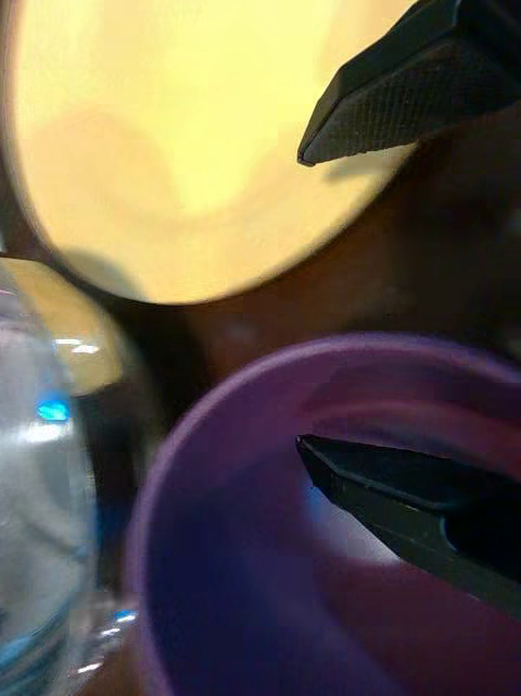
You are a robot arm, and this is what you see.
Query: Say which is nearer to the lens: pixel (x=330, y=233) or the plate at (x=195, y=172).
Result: Pretty sure it's pixel (x=330, y=233).
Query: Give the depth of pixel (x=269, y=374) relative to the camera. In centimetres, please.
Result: 9.9 cm, roughly.
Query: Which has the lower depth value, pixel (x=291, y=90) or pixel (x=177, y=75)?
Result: Pixel (x=291, y=90) is nearer the lens.
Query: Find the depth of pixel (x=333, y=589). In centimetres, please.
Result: Pixel (x=333, y=589) sits about 14.1 cm away.
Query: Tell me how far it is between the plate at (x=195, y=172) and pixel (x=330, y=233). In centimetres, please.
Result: It's about 7.2 cm.
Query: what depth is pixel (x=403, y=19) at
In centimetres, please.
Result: Estimated at 7.4 cm.
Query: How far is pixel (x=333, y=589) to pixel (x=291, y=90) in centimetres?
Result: About 17.3 cm.
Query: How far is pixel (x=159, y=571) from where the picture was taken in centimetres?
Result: Looks like 11.4 cm.
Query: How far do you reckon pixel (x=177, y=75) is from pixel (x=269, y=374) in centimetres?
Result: About 15.5 cm.
